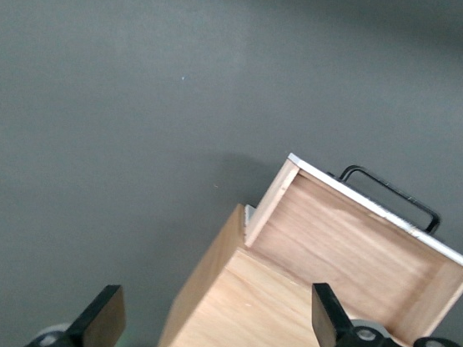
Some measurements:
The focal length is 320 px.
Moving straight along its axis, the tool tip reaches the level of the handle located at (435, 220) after 320 millimeters.
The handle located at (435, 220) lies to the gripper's right.
